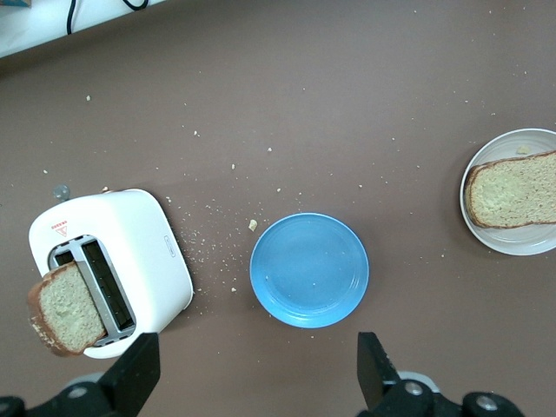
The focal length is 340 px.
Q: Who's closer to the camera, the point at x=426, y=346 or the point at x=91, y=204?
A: The point at x=91, y=204
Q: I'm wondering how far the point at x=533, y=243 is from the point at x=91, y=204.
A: 666 millimeters
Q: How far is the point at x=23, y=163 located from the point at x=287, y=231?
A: 493 millimeters
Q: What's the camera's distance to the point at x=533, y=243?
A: 538 millimeters
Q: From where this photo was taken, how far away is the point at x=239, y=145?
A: 569 millimeters
